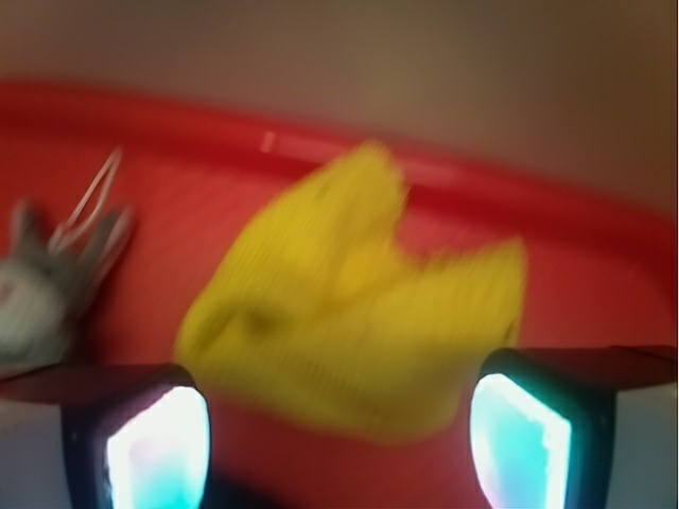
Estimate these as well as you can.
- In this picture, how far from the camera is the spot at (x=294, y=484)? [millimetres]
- About 126 millimetres.
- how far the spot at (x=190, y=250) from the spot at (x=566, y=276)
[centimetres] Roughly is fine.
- About 15 centimetres.
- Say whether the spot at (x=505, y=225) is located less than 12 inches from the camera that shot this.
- Yes.
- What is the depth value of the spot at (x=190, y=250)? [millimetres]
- About 139 millimetres.
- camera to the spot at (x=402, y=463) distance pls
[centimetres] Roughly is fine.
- About 13 centimetres.
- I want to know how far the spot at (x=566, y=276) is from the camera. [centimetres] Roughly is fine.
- About 14 centimetres.
